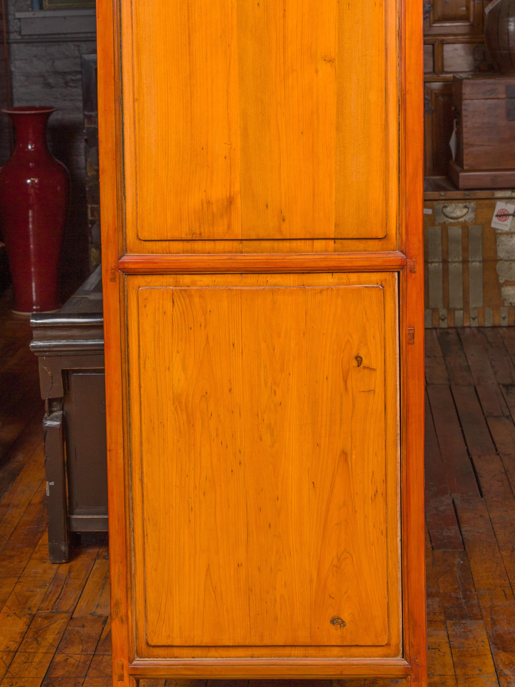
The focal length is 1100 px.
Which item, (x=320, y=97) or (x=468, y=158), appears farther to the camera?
(x=468, y=158)

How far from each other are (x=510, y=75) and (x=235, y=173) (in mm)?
4166

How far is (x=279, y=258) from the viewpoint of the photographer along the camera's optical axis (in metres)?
1.93

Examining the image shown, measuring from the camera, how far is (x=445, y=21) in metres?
6.33

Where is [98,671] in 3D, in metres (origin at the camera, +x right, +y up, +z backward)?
(-0.37, -0.77, -2.59)

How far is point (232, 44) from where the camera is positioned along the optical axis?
1.87m

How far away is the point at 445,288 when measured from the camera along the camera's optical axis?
5.63 m

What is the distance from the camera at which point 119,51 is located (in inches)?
74.1

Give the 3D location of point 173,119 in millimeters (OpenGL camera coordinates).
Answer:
(-145, 388, -1900)

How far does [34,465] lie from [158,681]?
152cm

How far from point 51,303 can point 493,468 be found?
10.5 feet

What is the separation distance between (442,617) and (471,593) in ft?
0.52

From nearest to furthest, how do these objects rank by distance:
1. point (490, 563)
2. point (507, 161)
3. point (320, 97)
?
point (320, 97) < point (490, 563) < point (507, 161)

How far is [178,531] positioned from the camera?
6.70 ft

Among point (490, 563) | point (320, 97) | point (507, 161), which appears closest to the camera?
point (320, 97)

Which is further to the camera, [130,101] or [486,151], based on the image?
[486,151]

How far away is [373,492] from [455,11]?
492cm

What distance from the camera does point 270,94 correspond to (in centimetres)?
189

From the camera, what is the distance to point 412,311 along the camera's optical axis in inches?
76.9

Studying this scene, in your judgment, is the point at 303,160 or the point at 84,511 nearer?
the point at 303,160

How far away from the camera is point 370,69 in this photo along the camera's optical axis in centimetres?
187

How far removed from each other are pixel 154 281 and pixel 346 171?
39 centimetres

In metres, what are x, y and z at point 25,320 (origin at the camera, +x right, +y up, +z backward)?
(-1.27, 0.13, -6.02)
